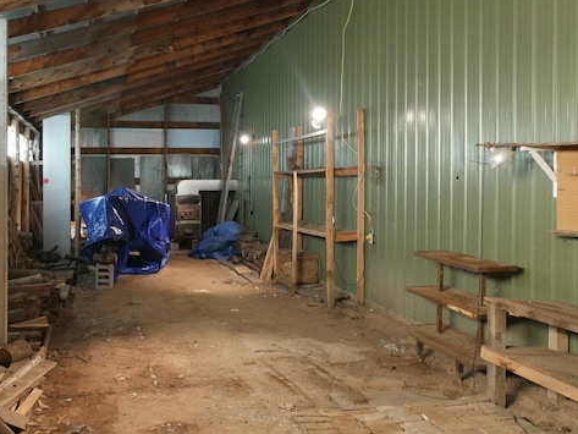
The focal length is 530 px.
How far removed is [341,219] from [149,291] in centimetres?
283

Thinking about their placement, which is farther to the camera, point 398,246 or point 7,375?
point 398,246

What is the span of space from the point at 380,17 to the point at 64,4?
3304 mm

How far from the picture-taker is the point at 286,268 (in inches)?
298

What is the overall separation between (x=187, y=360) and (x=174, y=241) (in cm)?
796

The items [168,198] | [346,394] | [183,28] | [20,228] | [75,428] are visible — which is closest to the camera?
[75,428]

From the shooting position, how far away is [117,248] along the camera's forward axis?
330 inches

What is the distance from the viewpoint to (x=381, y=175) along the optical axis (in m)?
5.91

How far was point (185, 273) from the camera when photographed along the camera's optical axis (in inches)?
349

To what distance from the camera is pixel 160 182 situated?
13190 millimetres

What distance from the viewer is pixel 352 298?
6621 mm

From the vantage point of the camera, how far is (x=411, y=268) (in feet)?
17.9

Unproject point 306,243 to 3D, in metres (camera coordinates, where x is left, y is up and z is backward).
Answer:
(-0.25, -0.40, -8.13)

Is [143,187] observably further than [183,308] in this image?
Yes

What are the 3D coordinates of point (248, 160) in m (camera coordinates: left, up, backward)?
(0.84, 1.16, -10.92)

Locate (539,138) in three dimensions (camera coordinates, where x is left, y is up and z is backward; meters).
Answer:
(-1.74, 0.55, -3.83)

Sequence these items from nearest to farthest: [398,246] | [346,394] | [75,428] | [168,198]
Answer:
1. [75,428]
2. [346,394]
3. [398,246]
4. [168,198]

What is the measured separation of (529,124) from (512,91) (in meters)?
0.31

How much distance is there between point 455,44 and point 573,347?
258 centimetres

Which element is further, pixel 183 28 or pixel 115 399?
pixel 183 28

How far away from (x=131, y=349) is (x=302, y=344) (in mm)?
1552

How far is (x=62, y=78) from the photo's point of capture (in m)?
6.92

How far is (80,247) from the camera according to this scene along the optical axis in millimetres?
9858
